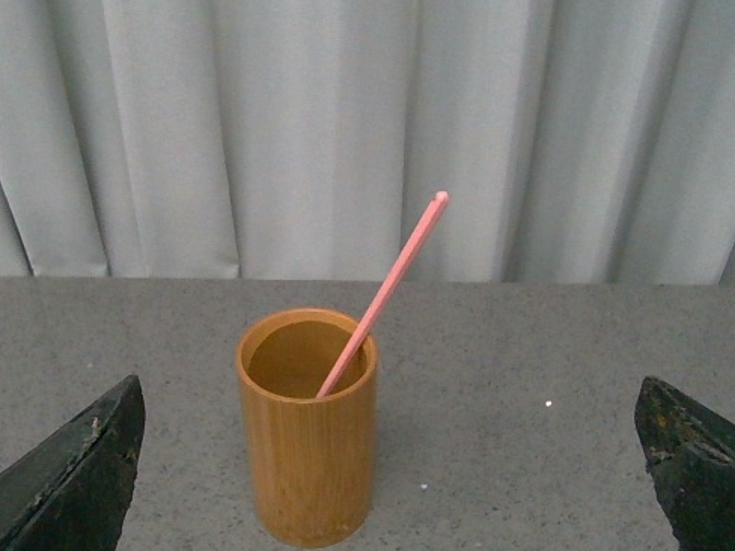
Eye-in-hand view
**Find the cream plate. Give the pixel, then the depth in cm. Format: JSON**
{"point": null, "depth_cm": null}

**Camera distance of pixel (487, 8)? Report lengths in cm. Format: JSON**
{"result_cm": 51.8}

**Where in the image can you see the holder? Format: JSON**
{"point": [309, 449]}

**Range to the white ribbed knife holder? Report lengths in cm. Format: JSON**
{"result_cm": null}

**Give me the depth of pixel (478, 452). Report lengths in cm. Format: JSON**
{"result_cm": 45.4}

